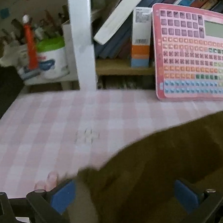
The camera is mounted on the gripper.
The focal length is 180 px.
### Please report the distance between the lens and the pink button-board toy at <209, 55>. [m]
The pink button-board toy at <209, 55> sits about 0.359 metres away.

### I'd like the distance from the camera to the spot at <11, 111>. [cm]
Close to 38.2 centimetres.

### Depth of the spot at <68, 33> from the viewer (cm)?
42.2 centimetres, roughly.

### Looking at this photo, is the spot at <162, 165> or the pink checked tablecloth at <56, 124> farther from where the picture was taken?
I'd go with the pink checked tablecloth at <56, 124>.

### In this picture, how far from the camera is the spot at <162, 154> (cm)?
I'd estimate 23.3 centimetres.

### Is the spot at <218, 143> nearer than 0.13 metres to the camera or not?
No

